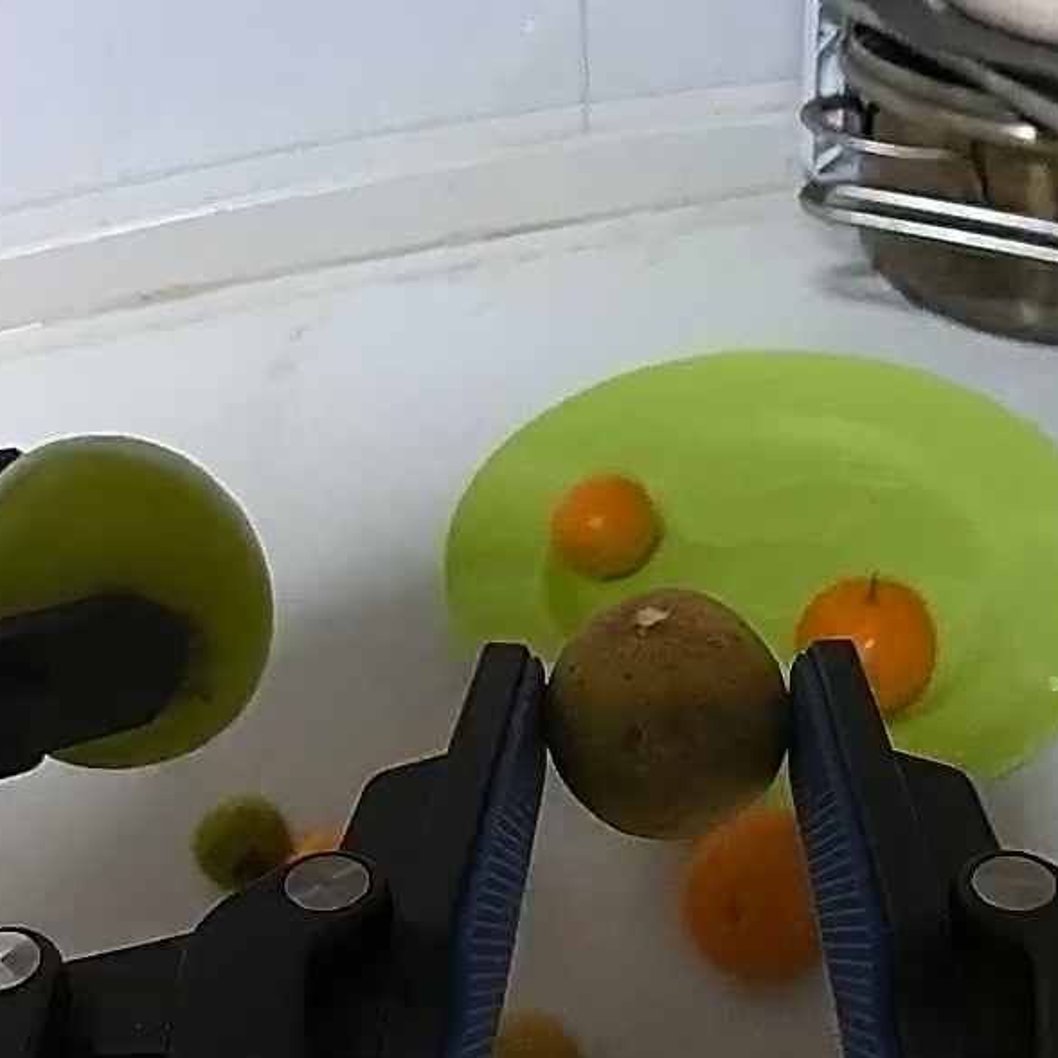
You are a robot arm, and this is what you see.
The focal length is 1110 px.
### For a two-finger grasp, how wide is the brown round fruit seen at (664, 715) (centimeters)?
2.6

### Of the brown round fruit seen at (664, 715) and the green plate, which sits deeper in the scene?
green plate

